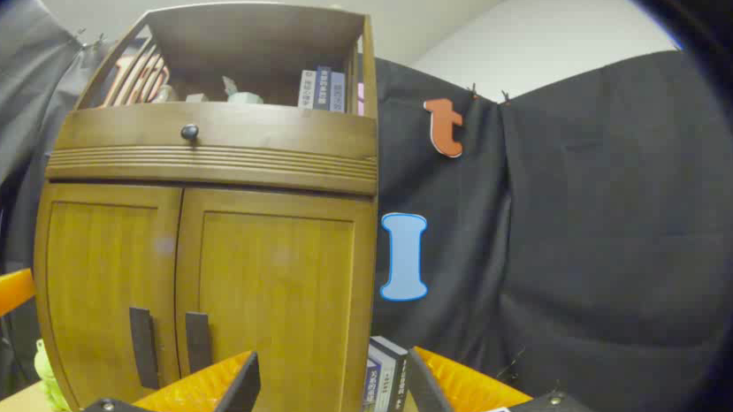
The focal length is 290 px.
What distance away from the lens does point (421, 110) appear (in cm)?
120.8

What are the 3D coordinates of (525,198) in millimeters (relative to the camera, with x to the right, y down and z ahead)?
(624, -50, 989)

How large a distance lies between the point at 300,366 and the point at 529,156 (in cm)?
114.3

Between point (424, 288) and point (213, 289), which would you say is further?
point (424, 288)

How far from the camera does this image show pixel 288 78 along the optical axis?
89.4cm

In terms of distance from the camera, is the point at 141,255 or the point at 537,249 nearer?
the point at 141,255

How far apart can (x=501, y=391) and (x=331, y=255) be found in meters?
0.327

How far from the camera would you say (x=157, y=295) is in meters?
0.293

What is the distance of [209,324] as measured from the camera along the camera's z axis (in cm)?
31.3

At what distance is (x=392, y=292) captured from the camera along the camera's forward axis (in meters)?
0.971

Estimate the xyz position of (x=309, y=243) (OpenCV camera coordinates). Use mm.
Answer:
(-80, 59, 387)

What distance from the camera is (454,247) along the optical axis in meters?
1.094

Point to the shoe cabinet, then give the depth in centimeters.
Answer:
[208,266], 33.1 centimeters

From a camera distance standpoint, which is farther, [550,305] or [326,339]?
[550,305]

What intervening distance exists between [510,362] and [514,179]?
31.53 inches

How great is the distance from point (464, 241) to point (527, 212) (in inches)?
11.47

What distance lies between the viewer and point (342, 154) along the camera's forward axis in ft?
1.422

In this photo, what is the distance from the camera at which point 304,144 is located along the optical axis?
41.6cm
